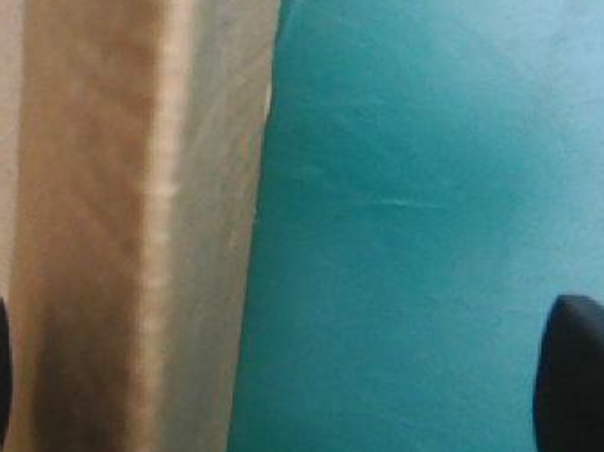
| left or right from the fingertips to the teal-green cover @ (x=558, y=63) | Right |
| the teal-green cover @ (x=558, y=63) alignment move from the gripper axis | 0.06 m right, 0.02 m up |
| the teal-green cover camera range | 0.17 m |
